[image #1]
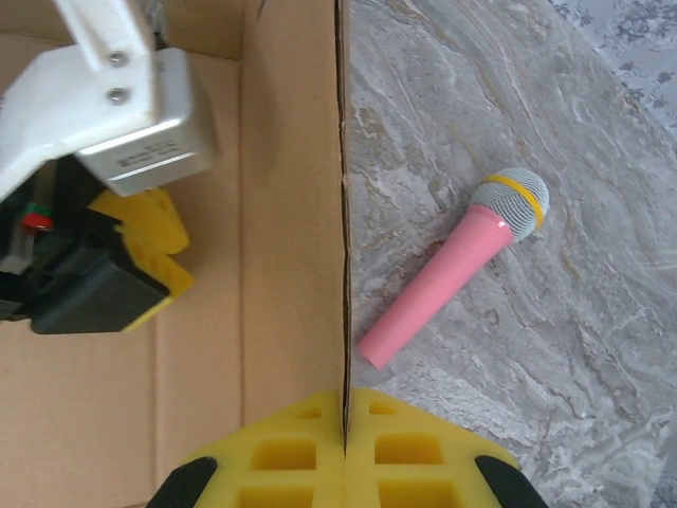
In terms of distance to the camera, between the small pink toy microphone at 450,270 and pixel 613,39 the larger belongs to pixel 613,39.
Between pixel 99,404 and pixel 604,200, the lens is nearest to pixel 99,404.
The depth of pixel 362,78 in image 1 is 30.1 centimeters.
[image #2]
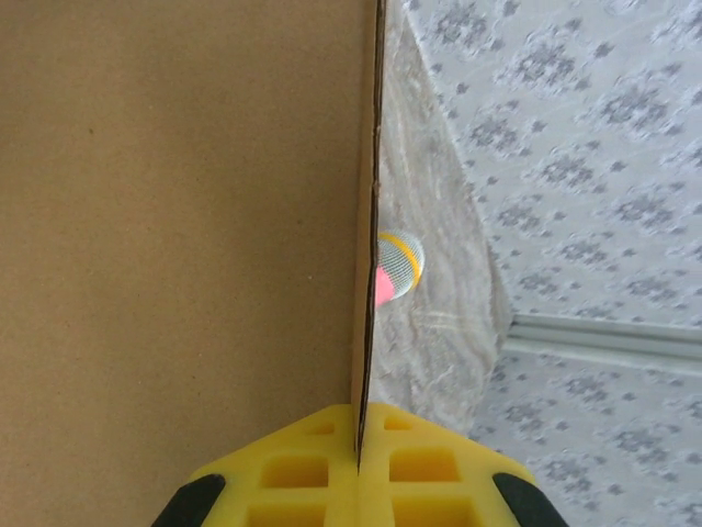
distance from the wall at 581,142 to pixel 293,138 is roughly 39.7 centimeters
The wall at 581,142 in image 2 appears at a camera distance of 42.2 centimeters.
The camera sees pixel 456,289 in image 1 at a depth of 28.2 centimeters.
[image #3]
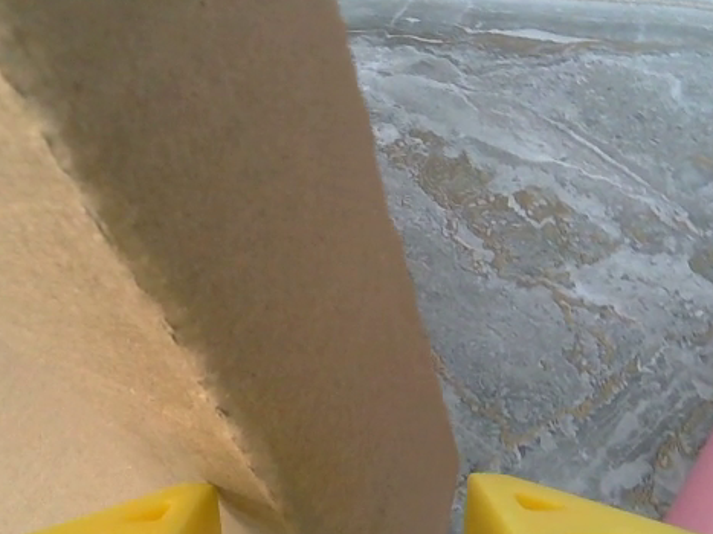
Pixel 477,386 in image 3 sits 22.9 centimeters from the camera.
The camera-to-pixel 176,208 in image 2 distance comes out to 12.7 centimeters.
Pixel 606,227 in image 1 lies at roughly 37.0 centimeters from the camera.
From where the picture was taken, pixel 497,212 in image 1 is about 28.1 centimeters away.
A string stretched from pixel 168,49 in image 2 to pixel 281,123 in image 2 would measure 4.2 centimeters.
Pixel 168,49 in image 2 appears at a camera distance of 12.7 centimeters.
